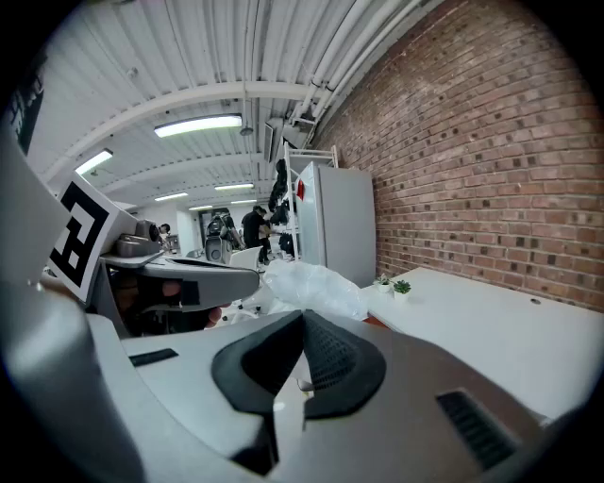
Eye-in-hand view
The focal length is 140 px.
The spot at (372,233) and the spot at (311,288): distance? [m] Just the number. 1.19
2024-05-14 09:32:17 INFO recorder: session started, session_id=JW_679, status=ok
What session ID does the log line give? JW_679
Taking 0.22 meters as the threshold, is the spot at (311,288) beyond it from the camera? Nope
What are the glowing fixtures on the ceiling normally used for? Lighting the room
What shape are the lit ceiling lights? They are long and narrow, like bars.
Pick the farther one: the spot at (423,285) or the spot at (377,230). spot at (377,230)
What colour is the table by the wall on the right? White
Given the spot at (296,160) and the spot at (372,233), return the one farther from the camera. spot at (296,160)
